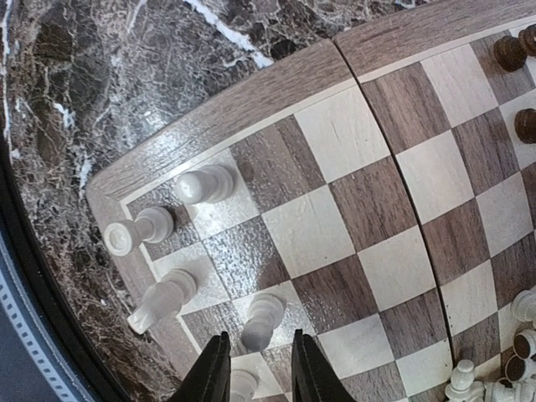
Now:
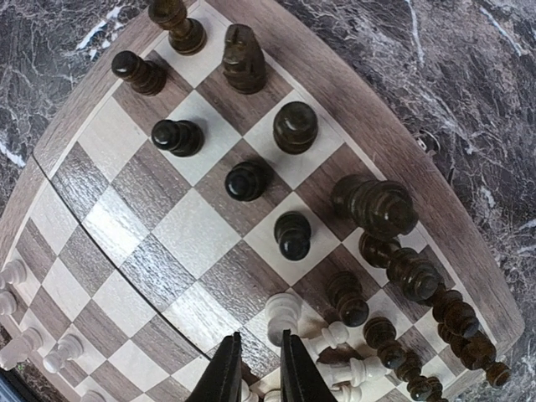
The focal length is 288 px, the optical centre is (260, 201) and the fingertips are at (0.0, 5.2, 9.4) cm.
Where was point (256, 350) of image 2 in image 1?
[492, 334]
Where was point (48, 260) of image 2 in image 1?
[303, 184]
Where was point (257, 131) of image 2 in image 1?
out of view
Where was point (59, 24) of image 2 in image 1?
out of view
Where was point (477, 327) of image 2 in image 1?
out of view
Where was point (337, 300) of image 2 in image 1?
out of view
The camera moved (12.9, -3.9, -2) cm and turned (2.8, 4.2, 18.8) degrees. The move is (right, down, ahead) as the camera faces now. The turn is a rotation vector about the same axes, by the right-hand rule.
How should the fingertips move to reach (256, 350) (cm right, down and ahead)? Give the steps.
Same point in image 1: (492, 334)
Lens distortion: too large to triangulate
Estimated depth ≈ 12.8 cm
Right of the camera ≈ -0.2 cm
Down from the camera ≈ 7.3 cm
From the fingertips = (right, down, depth) − fingertips = (-0.2, 7.3, 12.8) − (0.0, 5.2, 9.4) = (-0.2, 2.1, 3.4) cm
Would closing now pinch that exact spot? no
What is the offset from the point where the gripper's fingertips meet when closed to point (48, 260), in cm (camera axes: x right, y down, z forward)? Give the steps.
Same point in image 1: (303, 184)
Lens distortion: too large to triangulate
Estimated depth ≈ 13.3 cm
Right of the camera ≈ -12.2 cm
Down from the camera ≈ 3.4 cm
From the fingertips = (right, down, depth) − fingertips = (-12.2, 3.4, 13.3) − (0.0, 5.2, 9.4) = (-12.2, -1.8, 3.9) cm
Would closing now pinch that exact spot? no
